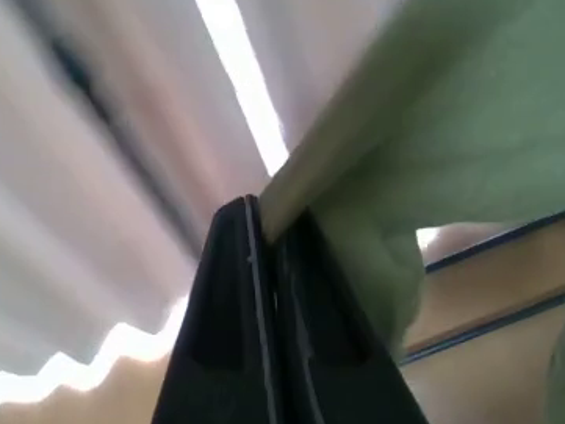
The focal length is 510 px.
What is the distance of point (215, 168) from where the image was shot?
2.839 ft

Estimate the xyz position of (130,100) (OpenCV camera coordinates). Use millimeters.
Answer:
(-214, -156, 702)

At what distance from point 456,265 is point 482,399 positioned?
28.2cm

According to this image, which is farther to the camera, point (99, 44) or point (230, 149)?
point (230, 149)

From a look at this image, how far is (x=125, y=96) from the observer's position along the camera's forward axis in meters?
0.695

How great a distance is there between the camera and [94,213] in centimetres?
80.8

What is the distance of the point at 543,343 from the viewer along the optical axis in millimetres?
1015

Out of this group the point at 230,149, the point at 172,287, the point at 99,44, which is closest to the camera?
the point at 99,44

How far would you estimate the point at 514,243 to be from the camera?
1.138m

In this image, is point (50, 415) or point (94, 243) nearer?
point (94, 243)

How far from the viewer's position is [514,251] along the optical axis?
1.130m

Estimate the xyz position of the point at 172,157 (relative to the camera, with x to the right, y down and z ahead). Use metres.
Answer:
(-0.179, -0.089, 0.811)

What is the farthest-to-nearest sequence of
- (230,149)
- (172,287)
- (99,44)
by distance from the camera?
1. (172,287)
2. (230,149)
3. (99,44)

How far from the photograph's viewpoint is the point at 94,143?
68.9cm

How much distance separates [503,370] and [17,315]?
0.929 meters

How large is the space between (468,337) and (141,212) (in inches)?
27.10

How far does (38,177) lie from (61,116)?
0.106 metres

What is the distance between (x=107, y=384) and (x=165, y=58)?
2.778 feet

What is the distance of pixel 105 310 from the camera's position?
1.015 m

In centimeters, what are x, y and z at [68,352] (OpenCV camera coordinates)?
(-48.2, 31.5, 108.3)

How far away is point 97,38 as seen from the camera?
61.6cm

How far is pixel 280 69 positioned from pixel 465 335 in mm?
665

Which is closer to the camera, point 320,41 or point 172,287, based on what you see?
point 320,41
